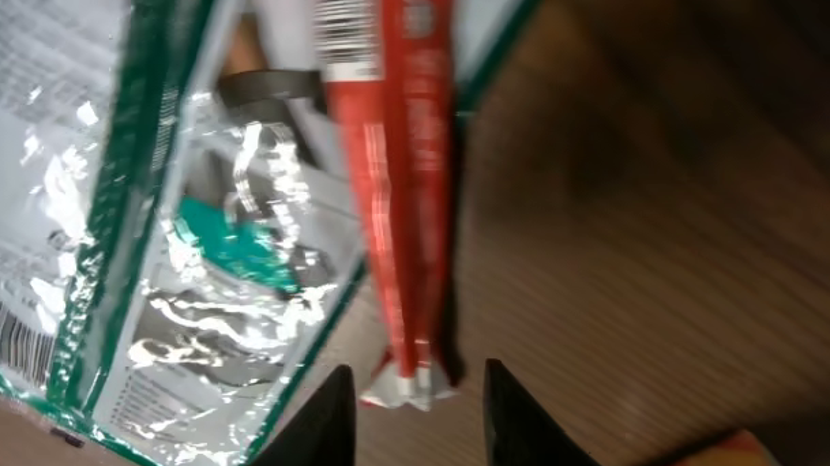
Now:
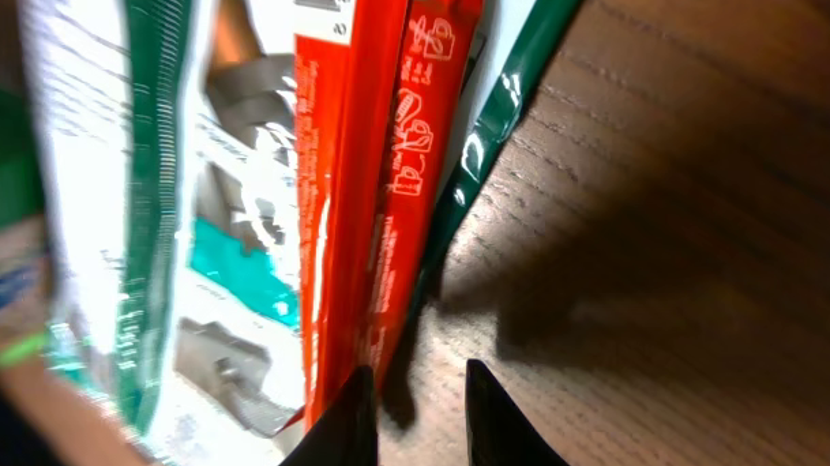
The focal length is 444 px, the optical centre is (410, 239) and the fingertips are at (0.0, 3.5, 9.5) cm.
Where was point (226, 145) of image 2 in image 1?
[230, 136]
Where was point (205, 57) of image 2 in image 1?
[217, 65]
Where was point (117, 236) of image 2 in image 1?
[78, 212]
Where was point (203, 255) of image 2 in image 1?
[189, 231]
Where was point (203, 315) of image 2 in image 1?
[176, 285]
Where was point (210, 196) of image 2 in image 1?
[204, 179]
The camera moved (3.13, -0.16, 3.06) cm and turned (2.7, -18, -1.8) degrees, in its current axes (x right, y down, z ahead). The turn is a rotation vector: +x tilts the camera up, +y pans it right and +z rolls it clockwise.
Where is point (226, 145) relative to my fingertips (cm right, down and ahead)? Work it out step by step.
Match in image 1: (230, 136)
Lens distortion: small
Corrected for the turn = (230, 136) rotated by (-2.7, 18, 1.8) degrees = (382, 161)
Shift in x = 382 - 226 = 156 px
Pixels from centre = 382 - 410 = -28 px
Depth = (focal length × move right - pixels from centre × move ahead) / shift = (444 × 3.13 - (-28) × 3.06) / 156 = (1389.72 - (-85.68)) / 156 = 1475.4 / 156 = 9.5 cm
Right of the camera = (x - centre x) × depth / focal length = (226 - 410) × 9.5 / 444 = -3.9 cm
Down from the camera = (y - centre y) × depth / focal length = (145 - 239) × 9.5 / 444 = -2.0 cm
From the fingertips = (right, down, depth) - fingertips = (-3.9, -2.0, 9.5) - (0.0, 3.5, 9.5) = (-3.9, -5.5, 0.0) cm
Between the fingers? no
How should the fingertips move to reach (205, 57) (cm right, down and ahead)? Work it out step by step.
Match in image 1: (217, 65)
Lens distortion: small
Corrected for the turn = (217, 65) rotated by (-2.7, 18, 1.8) degrees = (374, 98)
Shift in x = 374 - 205 = 169 px
Pixels from centre = 374 - 410 = -36 px
Depth = (focal length × move right - pixels from centre × move ahead) / shift = (444 × 3.13 - (-36) × 3.06) / 169 = (1389.72 - (-110.16)) / 169 = 1499.88 / 169 = 8.9 cm
Right of the camera = (x - centre x) × depth / focal length = (205 - 410) × 8.9 / 444 = -4.1 cm
Down from the camera = (y - centre y) × depth / focal length = (57 - 239) × 8.9 / 444 = -3.6 cm
From the fingertips = (right, down, depth) - fingertips = (-4.1, -3.6, 8.9) - (0.0, 3.5, 9.5) = (-4.1, -7.1, -0.6) cm
Between the fingers? no
